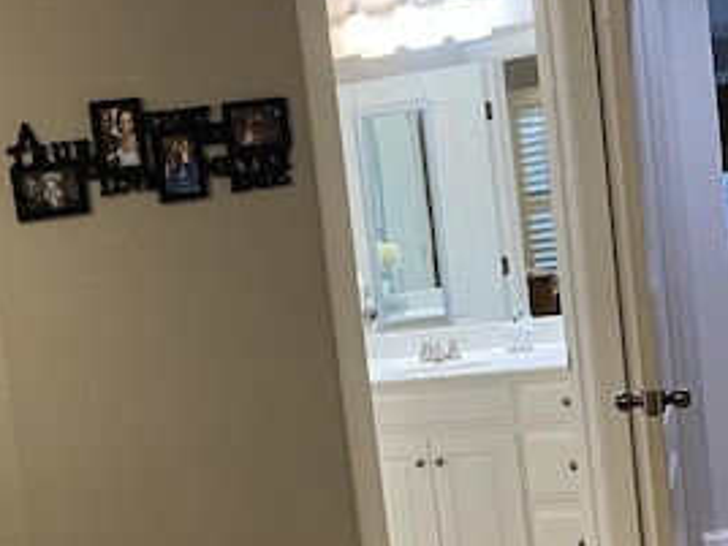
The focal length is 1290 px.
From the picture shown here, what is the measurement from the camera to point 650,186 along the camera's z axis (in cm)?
334

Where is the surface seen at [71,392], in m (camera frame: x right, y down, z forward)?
(-0.68, 0.28, 2.96)

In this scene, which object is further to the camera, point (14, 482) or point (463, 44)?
point (463, 44)

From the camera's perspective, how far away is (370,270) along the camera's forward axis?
16.6 feet

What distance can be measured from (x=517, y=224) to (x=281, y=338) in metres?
1.84

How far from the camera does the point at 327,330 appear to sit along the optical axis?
3268mm

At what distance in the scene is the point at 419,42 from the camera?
4.89m

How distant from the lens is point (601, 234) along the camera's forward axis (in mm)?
3594

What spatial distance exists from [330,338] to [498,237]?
1.74 metres

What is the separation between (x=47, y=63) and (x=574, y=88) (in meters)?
1.42

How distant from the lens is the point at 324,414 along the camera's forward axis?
10.7 ft

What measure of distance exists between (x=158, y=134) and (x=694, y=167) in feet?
7.27

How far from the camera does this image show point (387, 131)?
4.98 metres

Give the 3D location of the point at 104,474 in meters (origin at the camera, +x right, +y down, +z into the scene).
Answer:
(-0.61, 0.47, 2.98)

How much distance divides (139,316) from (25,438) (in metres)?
0.40

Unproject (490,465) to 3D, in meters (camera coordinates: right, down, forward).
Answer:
(0.42, 0.65, 4.43)

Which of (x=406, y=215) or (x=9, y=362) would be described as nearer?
(x=9, y=362)

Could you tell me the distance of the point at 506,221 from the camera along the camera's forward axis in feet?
16.0

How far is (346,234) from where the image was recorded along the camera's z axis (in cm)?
330

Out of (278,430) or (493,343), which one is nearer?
(278,430)

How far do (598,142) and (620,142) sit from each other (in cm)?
46
